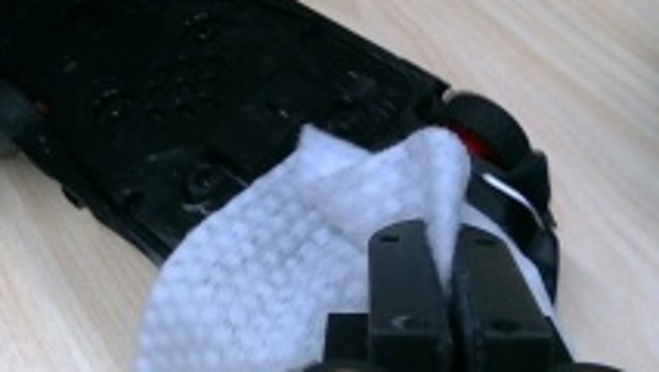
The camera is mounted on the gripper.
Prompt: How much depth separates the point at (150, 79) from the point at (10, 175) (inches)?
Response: Depth difference is 1.1 inches.

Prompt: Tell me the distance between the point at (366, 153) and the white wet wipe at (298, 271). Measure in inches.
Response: approx 0.9 inches

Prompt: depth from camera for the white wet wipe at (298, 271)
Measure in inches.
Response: It's about 4.4 inches away.

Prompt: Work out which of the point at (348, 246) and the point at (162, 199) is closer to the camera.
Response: The point at (348, 246).

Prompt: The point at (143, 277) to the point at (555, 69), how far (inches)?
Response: My estimate is 5.1 inches.

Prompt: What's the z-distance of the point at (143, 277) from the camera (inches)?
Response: Close to 6.3 inches.

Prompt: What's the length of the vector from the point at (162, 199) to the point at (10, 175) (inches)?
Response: 2.6 inches

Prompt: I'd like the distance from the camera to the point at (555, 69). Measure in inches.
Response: 7.7 inches from the camera.

